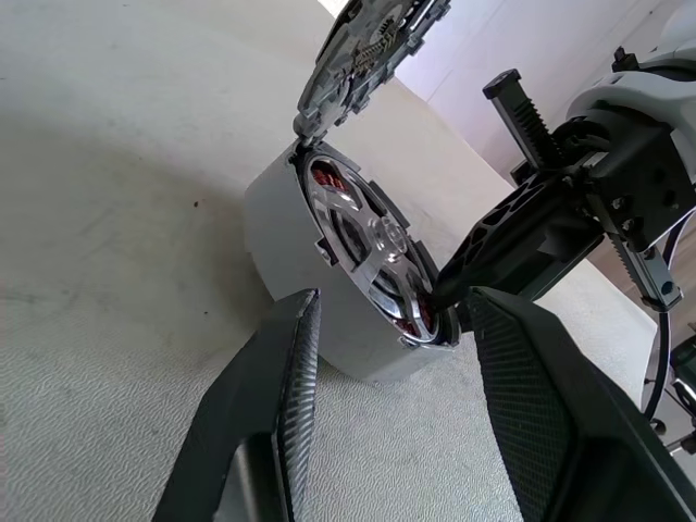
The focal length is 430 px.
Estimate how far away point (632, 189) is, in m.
0.153
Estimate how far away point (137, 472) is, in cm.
9.6
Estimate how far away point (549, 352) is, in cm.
7.0
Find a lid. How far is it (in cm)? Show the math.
Pixel: (370, 49)
Edge pixels: (331, 29), (385, 81)
Apparent size = sqrt((385 - 331)^2 + (81 - 29)^2) = 75 px
Actual size ≈ 2.4 cm
Depth = focal length * actual size / apparent size = 430 * 2.4 / 75 = 13.8 cm
